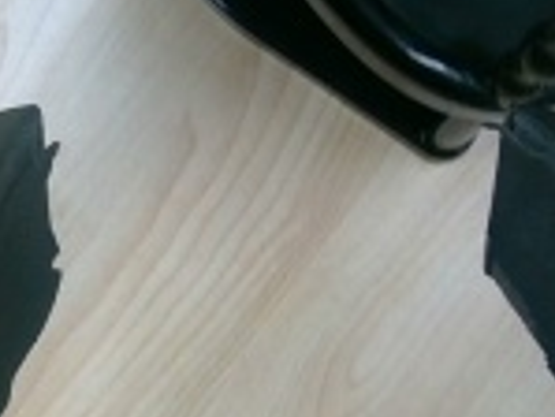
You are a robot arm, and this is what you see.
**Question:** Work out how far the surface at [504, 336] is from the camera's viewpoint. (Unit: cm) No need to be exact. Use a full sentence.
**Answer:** The camera is separated from the surface at [504, 336] by 36 centimeters.

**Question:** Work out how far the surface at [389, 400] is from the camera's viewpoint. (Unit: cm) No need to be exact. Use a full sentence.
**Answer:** The camera is separated from the surface at [389, 400] by 36 centimeters.

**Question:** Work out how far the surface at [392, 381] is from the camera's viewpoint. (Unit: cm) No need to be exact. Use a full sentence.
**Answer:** The camera is separated from the surface at [392, 381] by 36 centimeters.

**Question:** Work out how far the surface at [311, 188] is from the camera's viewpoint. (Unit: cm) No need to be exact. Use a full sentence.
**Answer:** The camera is separated from the surface at [311, 188] by 36 centimeters.

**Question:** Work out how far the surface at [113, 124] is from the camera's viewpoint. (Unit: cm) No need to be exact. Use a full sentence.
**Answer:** The camera is separated from the surface at [113, 124] by 37 centimeters.

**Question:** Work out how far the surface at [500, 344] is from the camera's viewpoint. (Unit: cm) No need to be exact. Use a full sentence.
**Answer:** The camera is separated from the surface at [500, 344] by 36 centimeters.

